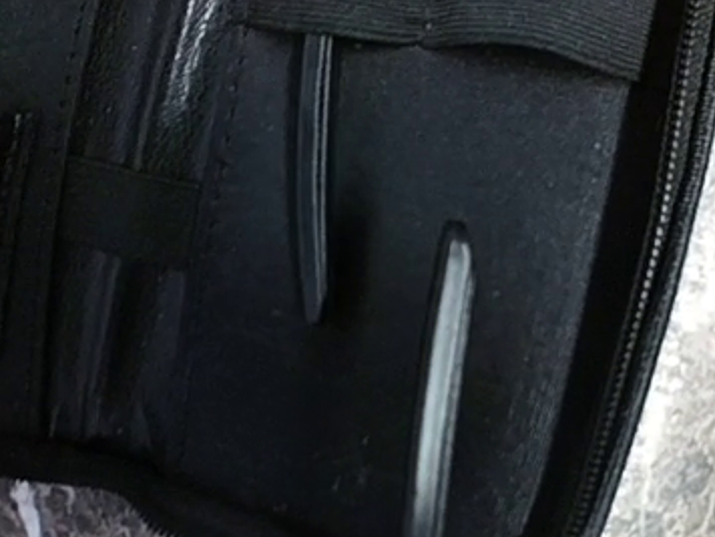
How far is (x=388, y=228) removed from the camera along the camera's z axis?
0.400 ft

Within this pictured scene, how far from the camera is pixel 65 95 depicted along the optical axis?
0.131 metres

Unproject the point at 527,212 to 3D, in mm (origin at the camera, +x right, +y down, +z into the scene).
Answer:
(29, -10, 114)

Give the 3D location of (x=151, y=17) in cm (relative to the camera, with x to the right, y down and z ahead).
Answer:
(-4.2, -5.1, 12.9)

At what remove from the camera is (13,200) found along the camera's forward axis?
132 millimetres

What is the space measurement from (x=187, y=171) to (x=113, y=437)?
6.0 cm

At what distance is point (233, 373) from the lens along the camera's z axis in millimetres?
134

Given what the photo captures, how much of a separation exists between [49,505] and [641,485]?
0.462 feet

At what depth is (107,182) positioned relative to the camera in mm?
133

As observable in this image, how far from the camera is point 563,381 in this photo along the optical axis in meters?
0.115

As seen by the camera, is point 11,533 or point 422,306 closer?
point 422,306

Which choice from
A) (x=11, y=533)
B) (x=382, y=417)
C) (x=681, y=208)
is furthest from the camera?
(x=11, y=533)

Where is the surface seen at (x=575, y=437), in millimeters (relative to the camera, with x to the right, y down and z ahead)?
(38, 29, 114)

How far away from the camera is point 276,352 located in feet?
0.429

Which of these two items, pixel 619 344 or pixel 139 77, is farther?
pixel 139 77

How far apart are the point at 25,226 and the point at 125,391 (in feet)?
0.135

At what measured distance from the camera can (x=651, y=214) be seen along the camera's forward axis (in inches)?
4.18

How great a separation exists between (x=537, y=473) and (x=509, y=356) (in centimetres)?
2.2

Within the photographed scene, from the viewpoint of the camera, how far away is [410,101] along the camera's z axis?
11.8 centimetres

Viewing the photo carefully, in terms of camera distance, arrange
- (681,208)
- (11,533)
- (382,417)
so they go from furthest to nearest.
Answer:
(11,533) → (382,417) → (681,208)

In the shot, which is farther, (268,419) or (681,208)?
(268,419)

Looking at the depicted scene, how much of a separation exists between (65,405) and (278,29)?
91mm

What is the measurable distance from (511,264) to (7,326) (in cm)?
10.6
